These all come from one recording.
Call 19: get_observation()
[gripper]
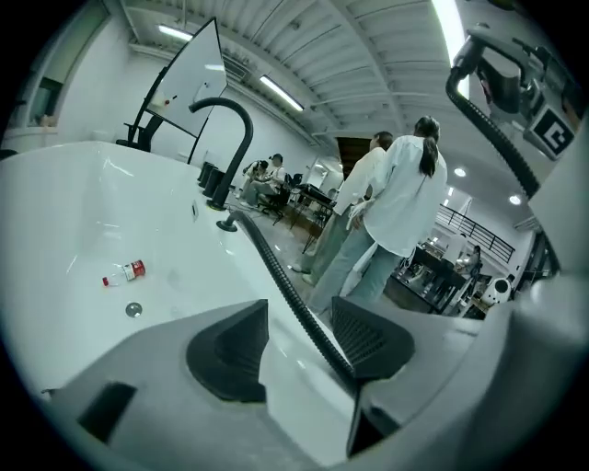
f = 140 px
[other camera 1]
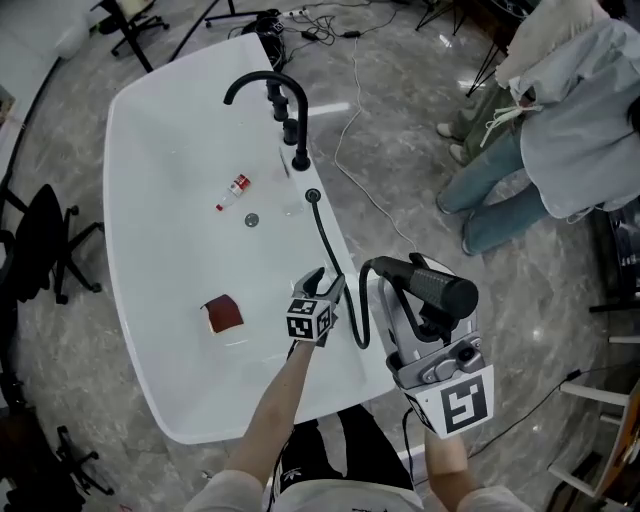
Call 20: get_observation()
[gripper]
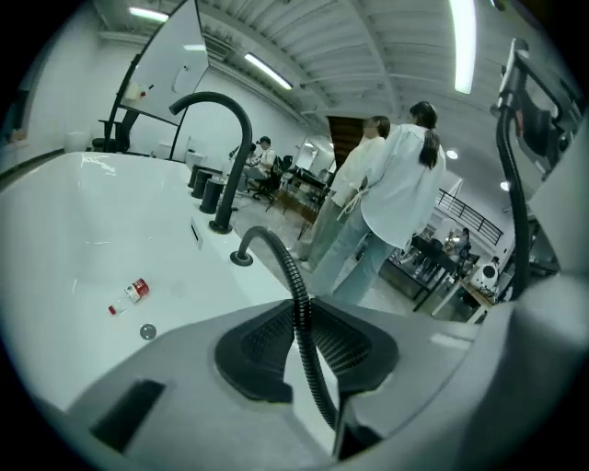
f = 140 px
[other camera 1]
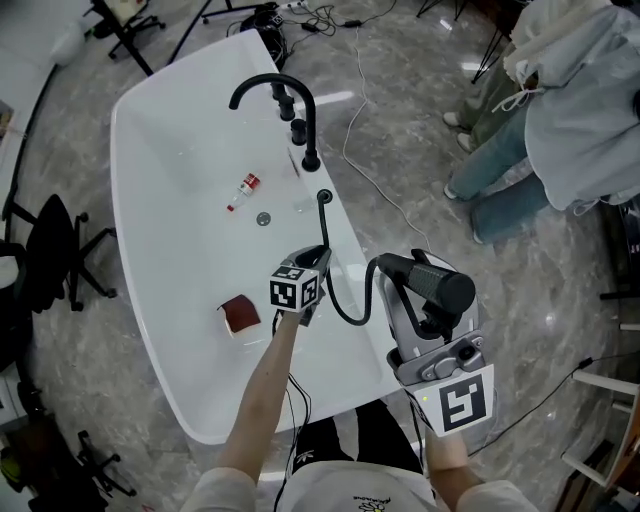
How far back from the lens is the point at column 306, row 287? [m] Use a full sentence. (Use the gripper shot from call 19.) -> Looking through the camera, the point at column 306, row 287 is about 1.24 m away.
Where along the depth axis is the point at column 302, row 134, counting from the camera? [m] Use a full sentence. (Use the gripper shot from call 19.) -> Along the camera's viewing axis, the point at column 302, row 134 is 3.82 m out.
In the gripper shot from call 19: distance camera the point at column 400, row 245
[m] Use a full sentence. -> The point at column 400, row 245 sits 0.71 m from the camera.
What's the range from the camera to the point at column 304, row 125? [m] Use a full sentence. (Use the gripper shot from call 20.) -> Looking through the camera, the point at column 304, row 125 is about 3.95 m away.
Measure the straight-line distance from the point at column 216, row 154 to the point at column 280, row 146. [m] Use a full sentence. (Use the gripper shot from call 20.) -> Measured point to point, the point at column 216, row 154 and the point at column 280, row 146 are 1.97 m apart.
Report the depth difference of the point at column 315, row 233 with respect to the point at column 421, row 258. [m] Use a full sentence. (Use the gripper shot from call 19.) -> The camera's distance to the point at column 315, row 233 is greater than its distance to the point at column 421, row 258 by 1.56 m.
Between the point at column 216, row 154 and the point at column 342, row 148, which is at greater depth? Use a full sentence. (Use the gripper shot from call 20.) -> Looking at the point at column 216, row 154 and the point at column 342, row 148, the one further back is the point at column 342, row 148.
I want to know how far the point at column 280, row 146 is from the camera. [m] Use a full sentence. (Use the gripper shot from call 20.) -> From where the picture was taken, the point at column 280, row 146 is about 4.03 m away.
